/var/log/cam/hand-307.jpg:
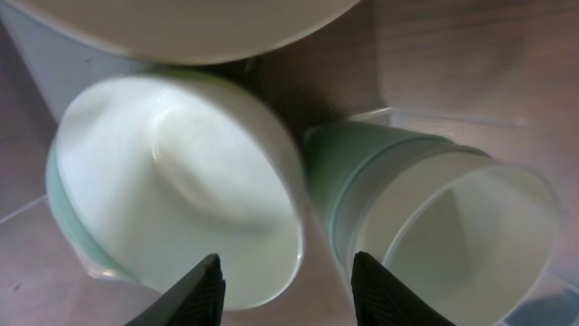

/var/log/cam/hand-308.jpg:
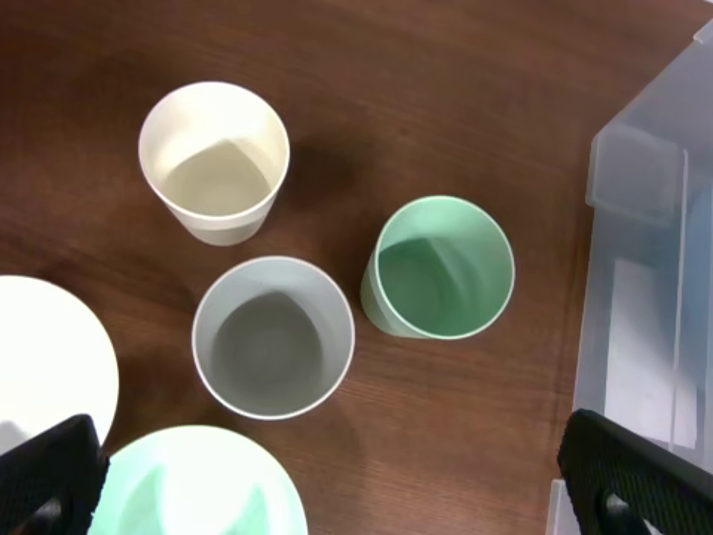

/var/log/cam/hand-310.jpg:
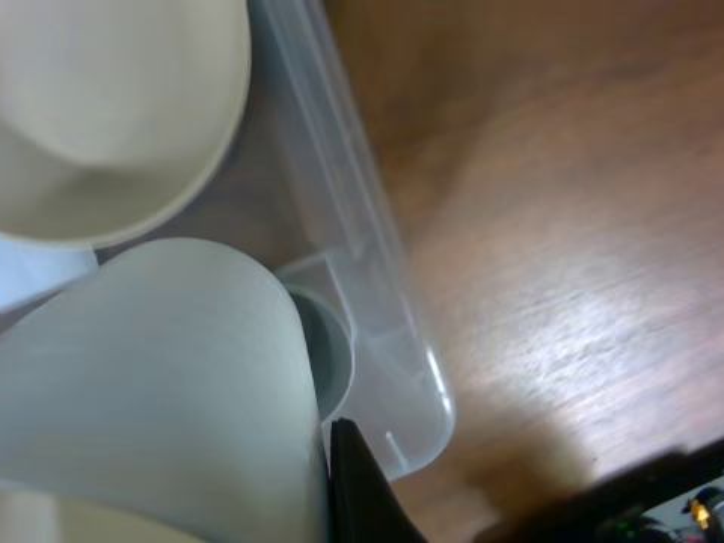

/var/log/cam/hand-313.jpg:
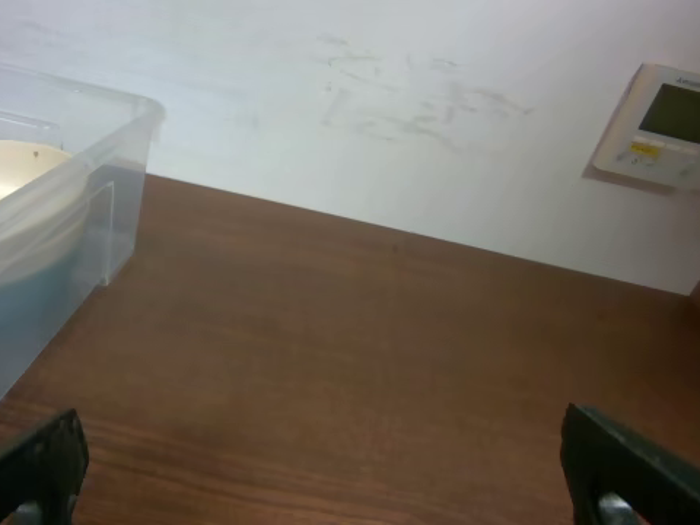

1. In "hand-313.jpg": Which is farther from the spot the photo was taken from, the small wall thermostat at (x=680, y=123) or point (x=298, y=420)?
small wall thermostat at (x=680, y=123)
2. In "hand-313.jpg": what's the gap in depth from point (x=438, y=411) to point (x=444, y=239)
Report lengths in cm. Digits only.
29.6
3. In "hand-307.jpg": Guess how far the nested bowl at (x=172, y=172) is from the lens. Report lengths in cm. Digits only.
17.9
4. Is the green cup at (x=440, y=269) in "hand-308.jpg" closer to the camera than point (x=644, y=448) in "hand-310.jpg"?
yes
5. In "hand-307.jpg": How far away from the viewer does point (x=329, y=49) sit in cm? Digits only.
19.6
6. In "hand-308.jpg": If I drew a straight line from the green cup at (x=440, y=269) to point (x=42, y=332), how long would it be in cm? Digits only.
24.7
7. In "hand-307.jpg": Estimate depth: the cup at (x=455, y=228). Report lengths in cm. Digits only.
12.9
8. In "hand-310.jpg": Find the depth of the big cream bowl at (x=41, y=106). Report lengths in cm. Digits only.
27.6
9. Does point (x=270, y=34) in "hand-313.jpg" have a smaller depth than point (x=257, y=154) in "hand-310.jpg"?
no
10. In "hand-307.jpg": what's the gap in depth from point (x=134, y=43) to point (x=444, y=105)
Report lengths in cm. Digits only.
10.8
